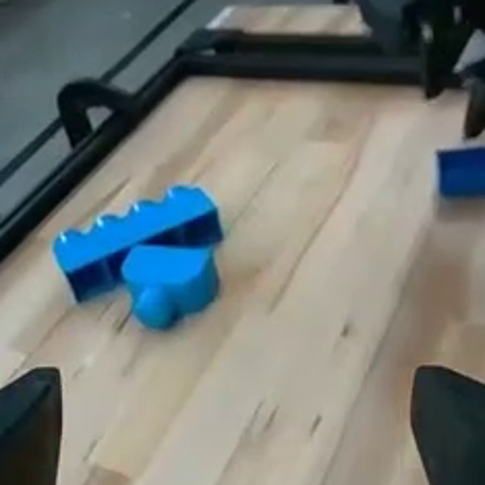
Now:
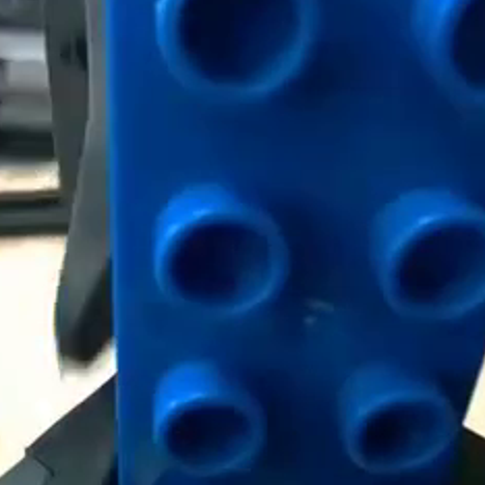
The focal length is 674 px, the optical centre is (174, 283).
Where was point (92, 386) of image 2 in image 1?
[350, 235]
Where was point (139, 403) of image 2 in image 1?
moved
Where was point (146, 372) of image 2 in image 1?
moved
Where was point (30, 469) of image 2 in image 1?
on the gripper
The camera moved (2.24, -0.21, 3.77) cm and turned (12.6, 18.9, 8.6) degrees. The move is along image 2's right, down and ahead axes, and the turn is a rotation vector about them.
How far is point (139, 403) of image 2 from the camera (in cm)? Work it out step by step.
Same point in image 1: it moved, so can't triangulate
Estimated depth ≈ 6.3 cm
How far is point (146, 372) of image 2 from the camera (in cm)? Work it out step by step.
Same point in image 1: it moved, so can't triangulate
Estimated depth ≈ 6.1 cm
